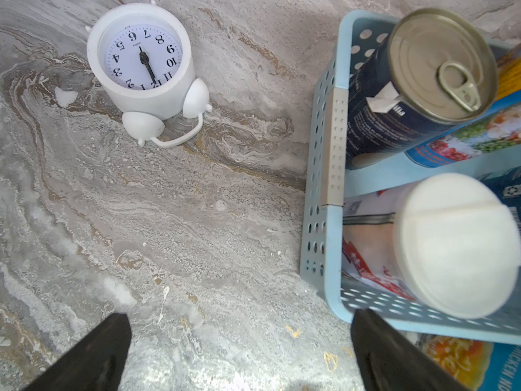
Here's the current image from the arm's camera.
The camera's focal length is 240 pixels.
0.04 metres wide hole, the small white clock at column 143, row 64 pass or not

Nope.

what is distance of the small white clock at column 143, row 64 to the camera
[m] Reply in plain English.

From the viewpoint of this photo, the small white clock at column 143, row 64 is 0.211 metres away.

